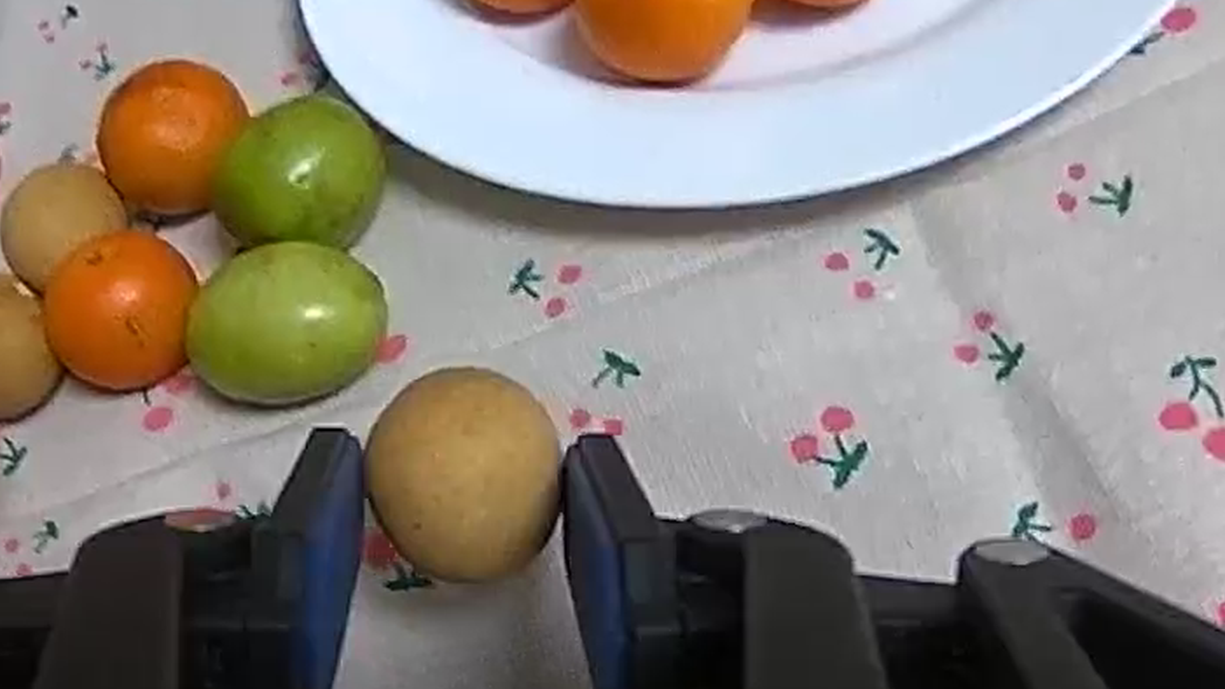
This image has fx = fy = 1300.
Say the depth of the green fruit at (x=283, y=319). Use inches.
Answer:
8.5 inches
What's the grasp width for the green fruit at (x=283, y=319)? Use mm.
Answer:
35 millimeters
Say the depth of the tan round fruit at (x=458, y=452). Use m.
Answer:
0.142 meters
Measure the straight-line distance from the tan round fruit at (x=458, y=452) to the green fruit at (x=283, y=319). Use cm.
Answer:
7.9 centimeters
